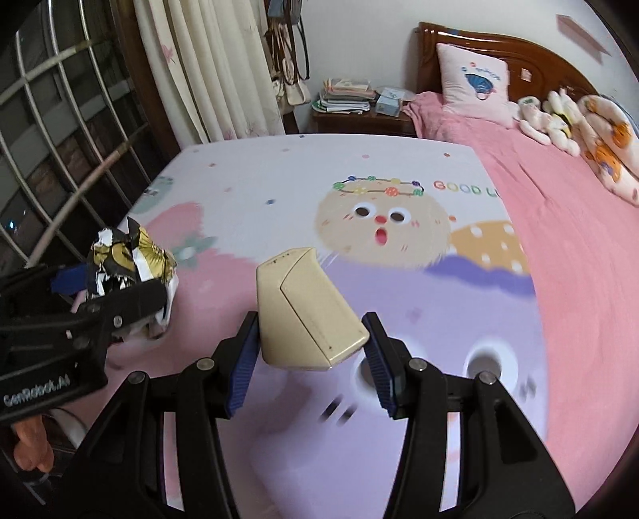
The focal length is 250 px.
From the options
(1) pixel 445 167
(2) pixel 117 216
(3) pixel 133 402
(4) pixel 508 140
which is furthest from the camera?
(4) pixel 508 140

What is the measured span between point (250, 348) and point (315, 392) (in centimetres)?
11.5

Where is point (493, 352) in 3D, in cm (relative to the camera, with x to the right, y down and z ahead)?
(16.8, 9.5, 17.2)

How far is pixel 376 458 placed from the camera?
0.137m

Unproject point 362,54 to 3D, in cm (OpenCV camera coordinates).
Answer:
(25.6, -103.9, 98.2)

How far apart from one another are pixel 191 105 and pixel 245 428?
0.755 metres

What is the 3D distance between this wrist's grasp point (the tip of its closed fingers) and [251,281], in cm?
14.5

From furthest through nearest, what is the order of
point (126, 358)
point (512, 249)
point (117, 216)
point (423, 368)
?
point (117, 216) → point (512, 249) → point (126, 358) → point (423, 368)

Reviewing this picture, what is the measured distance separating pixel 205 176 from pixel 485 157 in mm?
762

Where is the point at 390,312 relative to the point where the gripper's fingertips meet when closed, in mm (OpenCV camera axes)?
(70, 20, 88)

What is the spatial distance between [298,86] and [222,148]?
2.095 ft

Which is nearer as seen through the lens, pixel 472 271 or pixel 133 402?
pixel 133 402

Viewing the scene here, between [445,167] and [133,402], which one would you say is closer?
[133,402]

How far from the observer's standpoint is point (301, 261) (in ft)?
0.399

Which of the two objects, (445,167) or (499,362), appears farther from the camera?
(445,167)

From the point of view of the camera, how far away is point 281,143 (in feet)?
1.480

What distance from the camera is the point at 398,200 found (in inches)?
12.25

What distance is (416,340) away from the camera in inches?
7.75

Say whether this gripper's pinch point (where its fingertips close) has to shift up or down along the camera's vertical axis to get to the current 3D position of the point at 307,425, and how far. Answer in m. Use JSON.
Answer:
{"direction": "down", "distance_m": 0.103}

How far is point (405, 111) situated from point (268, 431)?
1.167 meters

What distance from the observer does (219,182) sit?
39.1 centimetres

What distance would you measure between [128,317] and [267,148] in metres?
0.425

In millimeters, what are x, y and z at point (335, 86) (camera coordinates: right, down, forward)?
(100, -775, 972)

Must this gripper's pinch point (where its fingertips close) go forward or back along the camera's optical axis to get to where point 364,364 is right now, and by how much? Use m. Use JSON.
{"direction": "forward", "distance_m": 0.062}

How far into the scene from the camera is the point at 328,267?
258 mm

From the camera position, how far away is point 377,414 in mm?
162

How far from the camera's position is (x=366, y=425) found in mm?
157
